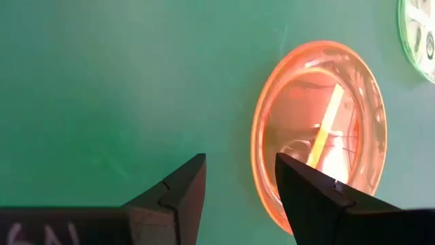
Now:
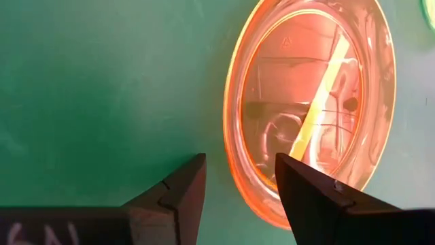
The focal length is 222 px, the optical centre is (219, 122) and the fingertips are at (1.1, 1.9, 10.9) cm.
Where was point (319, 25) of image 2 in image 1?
[323, 79]
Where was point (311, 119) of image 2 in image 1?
[319, 145]
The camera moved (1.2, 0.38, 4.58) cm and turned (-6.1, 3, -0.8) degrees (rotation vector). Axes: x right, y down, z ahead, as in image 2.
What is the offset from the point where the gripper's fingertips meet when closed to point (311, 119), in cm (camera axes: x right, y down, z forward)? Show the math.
In image 1: (319, 145)
Lens distortion: small
Without the rotation = (319, 145) rotated by (6.1, -3, 0.8) degrees = (305, 122)
Disparity in x = 305 - 311 = -6 px, too small to triangulate
Depth: about 14.9 cm
Right of the camera = (x - centre x) * depth / focal length = (311 - 219) * 14.9 / 222 = 6.2 cm
Down from the camera = (y - centre y) * depth / focal length = (119 - 122) * 14.9 / 222 = -0.2 cm
From the fingertips = (right, down, depth) - fingertips = (6.2, -0.2, 14.9) - (1.1, 1.9, 10.9) = (5.1, -2.1, 4.0) cm
Between the fingers? no
